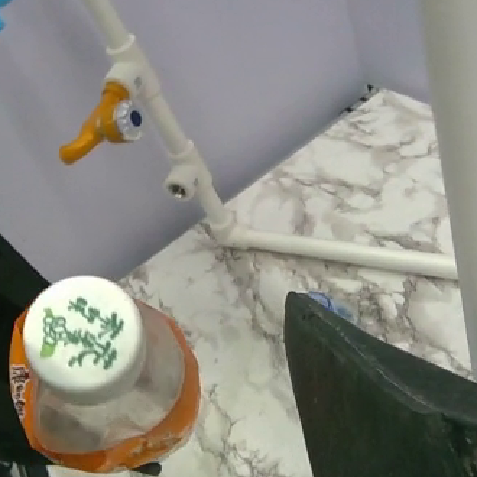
check: width of the white cap < 1 cm? True or false?
false
Camera-to-orange bottle range? Report lengths in cm.
Along the camera's viewing axis, the orange bottle is 13.3 cm out.
Give me the range from the camera to the white cap. Report lengths in cm.
The image puts the white cap at a depth of 13.8 cm.
Using depth, how far is the white cap at (83, 327) from the orange bottle at (104, 375)? Report lengths in cm.
As the crow flies, the white cap at (83, 327) to the orange bottle at (104, 375) is 1.3 cm.
